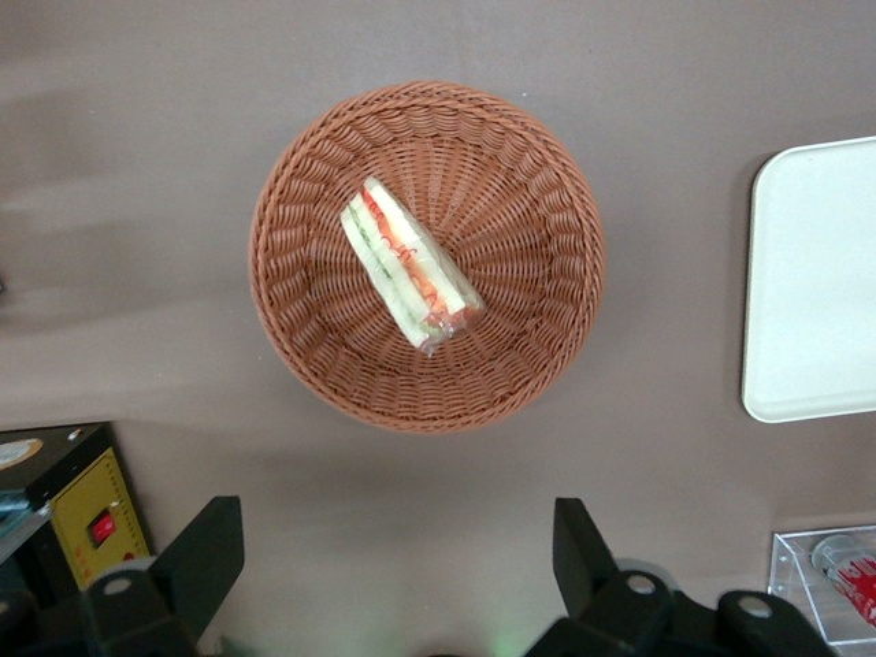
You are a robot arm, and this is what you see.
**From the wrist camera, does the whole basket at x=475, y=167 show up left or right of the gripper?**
Right

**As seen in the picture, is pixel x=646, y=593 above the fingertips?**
No

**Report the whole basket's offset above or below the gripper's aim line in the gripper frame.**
Up by 5.7 inches

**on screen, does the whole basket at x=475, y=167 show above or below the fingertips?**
Above

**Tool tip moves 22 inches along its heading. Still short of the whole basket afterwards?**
No

